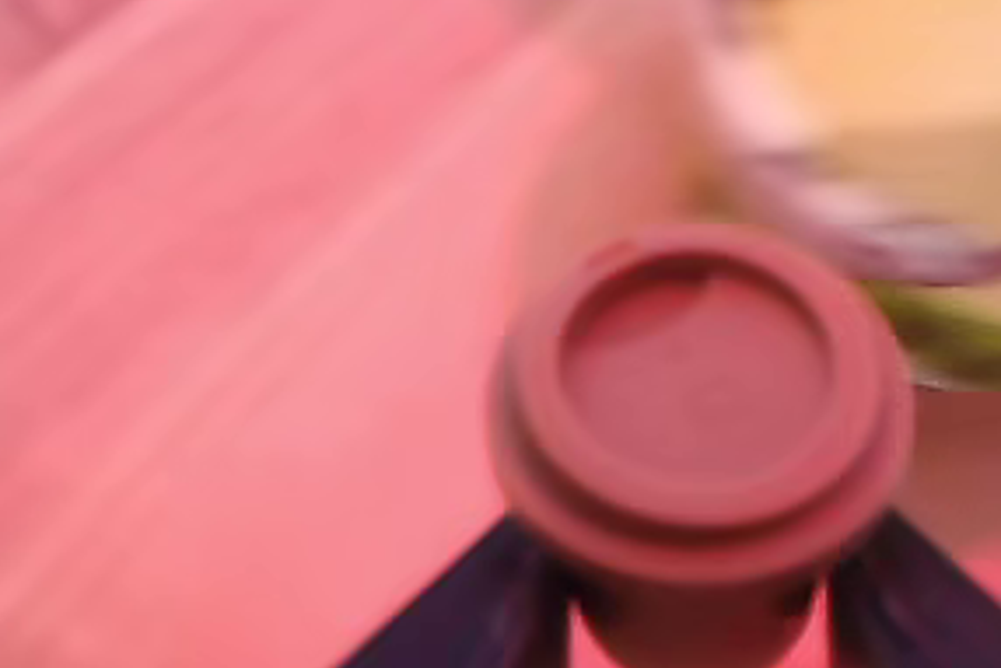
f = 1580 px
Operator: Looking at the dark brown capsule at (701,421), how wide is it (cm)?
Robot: Just about 2.6 centimeters.
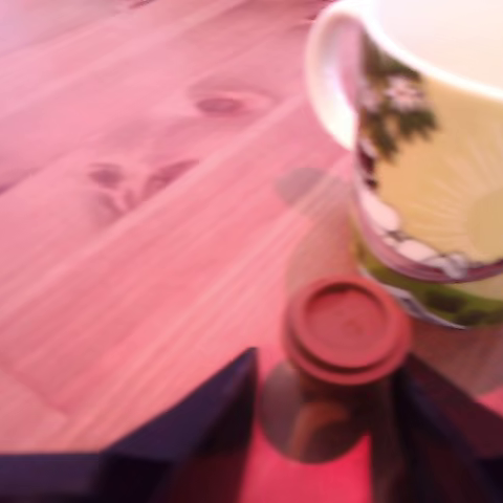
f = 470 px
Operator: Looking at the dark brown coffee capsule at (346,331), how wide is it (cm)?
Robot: Just about 3.1 centimeters.
